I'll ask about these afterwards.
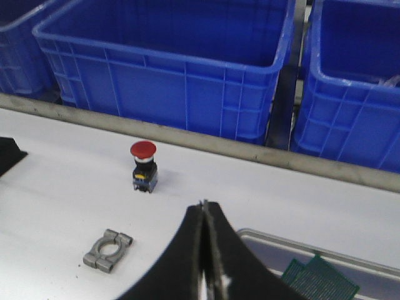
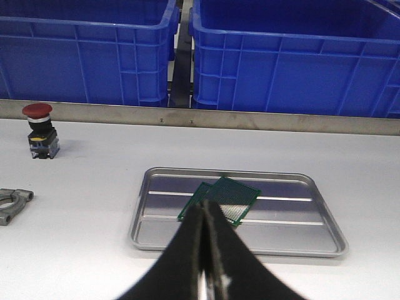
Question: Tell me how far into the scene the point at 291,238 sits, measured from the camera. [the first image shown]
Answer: Approximately 43 cm

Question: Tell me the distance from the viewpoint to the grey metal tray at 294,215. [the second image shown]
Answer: Approximately 38 cm

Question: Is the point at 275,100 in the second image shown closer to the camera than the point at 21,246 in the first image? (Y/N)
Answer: N

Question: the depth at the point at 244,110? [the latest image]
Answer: Approximately 59 cm

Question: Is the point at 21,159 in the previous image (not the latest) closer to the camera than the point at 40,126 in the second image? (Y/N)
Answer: N

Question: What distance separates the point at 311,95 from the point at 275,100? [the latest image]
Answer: Approximately 6 cm

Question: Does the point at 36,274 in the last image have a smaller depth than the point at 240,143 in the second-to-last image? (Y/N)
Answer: Y

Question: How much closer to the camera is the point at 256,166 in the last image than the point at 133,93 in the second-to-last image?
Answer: 8 cm

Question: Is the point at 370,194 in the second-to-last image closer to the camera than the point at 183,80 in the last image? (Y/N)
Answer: Y

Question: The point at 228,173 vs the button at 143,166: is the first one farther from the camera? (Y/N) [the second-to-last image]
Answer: Y

